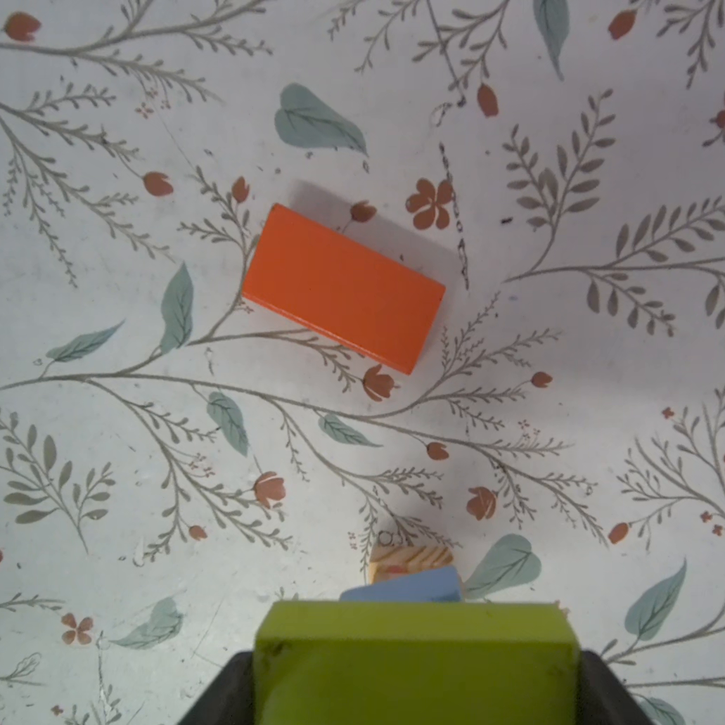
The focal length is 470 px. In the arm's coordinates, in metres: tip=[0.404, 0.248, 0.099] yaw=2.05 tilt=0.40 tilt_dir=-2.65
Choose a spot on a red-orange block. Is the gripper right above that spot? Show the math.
Red-orange block: pixel (319, 279)
Going straight down, the gripper lands at: (410, 680)
Offset right in the image: about -0.029 m
Offset up in the image: about 0.086 m
Image right, in the arm's axes = (cos(yaw), sin(yaw)) = (cos(2.05), sin(2.05)) = (-0.461, 0.887)
Image up, in the arm's axes = (-sin(yaw), cos(yaw)) = (-0.887, -0.461)
Move = offset right * image right + offset up * image up = -0.029 * (-0.461, 0.887) + 0.086 * (-0.887, -0.461) = (-0.063, -0.065) m
Goal = tip + move = (0.404, 0.248) + (-0.063, -0.065) = (0.341, 0.183) m
Length of the move = sqrt((-0.063)^2 + (-0.065)^2) = 0.091 m
Lined up (within 0.02 m)? 0.091 >= 0.02, so no
